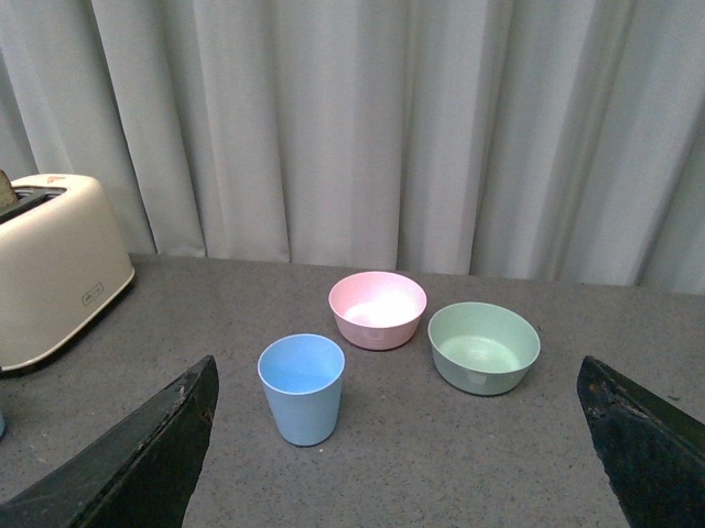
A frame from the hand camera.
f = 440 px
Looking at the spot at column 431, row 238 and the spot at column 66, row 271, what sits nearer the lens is the spot at column 66, row 271.
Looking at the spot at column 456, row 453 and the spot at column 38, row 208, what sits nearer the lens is the spot at column 456, row 453.
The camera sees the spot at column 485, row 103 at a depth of 0.556 meters.
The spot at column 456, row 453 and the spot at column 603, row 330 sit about 0.290 meters from each other.
